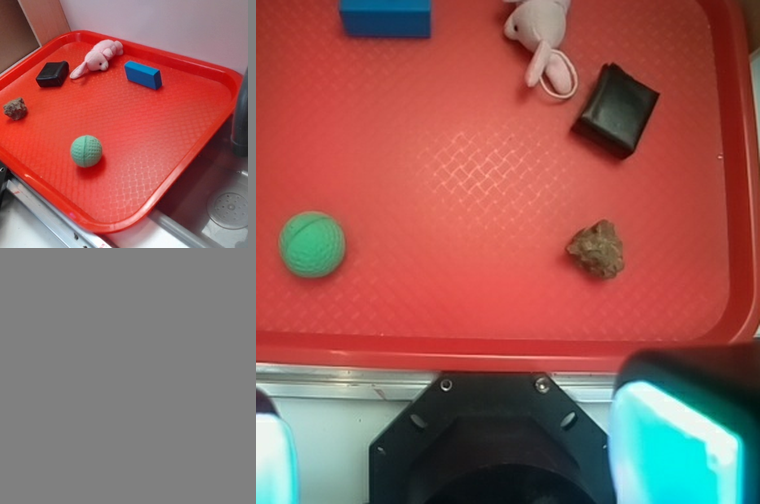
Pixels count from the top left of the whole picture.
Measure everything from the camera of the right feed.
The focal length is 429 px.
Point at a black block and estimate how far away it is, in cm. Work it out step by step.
Pixel: (616, 109)
Opposite edges: (600, 146), (634, 77)
Apparent size = √((634 - 600)² + (146 - 77)²) = 77 px
True size ≈ 5.0 cm
Distance from the camera = focal length · true size / apparent size = 429 · 5.0 / 77 = 27.9 cm
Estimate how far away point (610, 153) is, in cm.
29.5
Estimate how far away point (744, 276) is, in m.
0.28
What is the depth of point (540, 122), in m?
0.30
